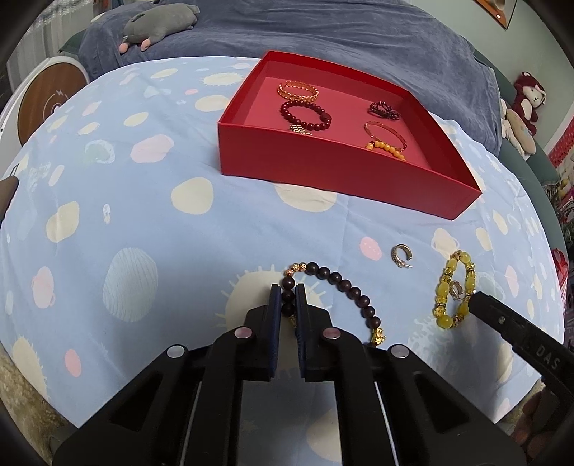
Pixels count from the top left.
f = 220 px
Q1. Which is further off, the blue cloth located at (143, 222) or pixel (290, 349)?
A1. The blue cloth located at (143, 222)

